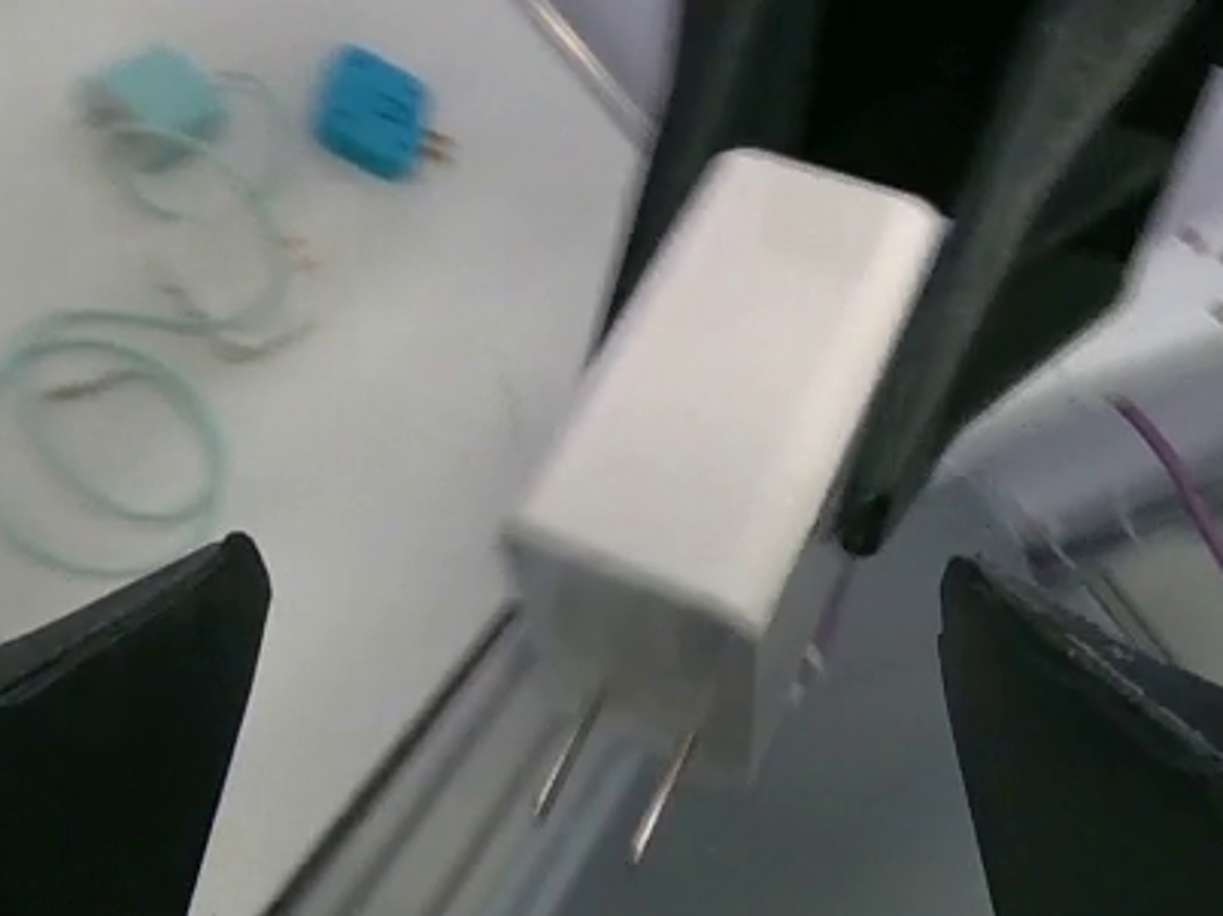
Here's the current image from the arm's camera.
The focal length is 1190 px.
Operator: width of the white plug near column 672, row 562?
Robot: ~2.8 cm
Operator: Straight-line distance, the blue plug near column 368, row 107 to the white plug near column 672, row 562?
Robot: ~54.1 cm
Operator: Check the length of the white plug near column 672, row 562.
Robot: ~6.8 cm
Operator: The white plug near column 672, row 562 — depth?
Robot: ~11.4 cm
